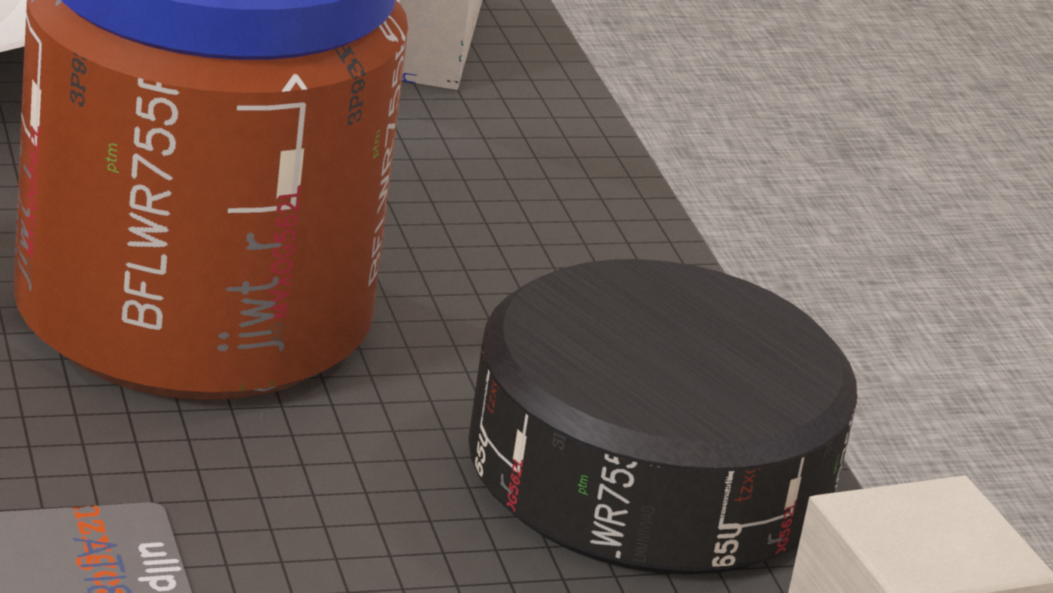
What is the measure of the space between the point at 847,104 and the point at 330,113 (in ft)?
7.282

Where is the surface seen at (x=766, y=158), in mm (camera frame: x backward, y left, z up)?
(-2667, -229, 132)

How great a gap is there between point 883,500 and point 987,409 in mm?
1771

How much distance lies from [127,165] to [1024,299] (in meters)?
1.957

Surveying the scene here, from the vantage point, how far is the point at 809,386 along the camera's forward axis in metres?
0.616

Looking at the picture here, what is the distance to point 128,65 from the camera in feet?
1.965

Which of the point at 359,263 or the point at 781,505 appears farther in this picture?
the point at 359,263

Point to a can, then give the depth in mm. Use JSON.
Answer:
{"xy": [660, 415], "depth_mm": 598}

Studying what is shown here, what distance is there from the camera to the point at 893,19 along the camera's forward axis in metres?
2.993

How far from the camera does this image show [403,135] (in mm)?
772

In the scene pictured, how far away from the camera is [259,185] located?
61.1 centimetres

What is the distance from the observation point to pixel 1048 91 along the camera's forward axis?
288.6 cm

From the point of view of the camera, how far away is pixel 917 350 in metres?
2.388

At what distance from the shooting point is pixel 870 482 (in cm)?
219.8

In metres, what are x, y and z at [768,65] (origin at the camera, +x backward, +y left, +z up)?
(-2.851, -0.248, 0.237)

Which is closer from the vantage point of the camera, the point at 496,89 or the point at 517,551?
the point at 517,551

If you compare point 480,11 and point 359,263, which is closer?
point 359,263

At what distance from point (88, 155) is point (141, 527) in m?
0.083
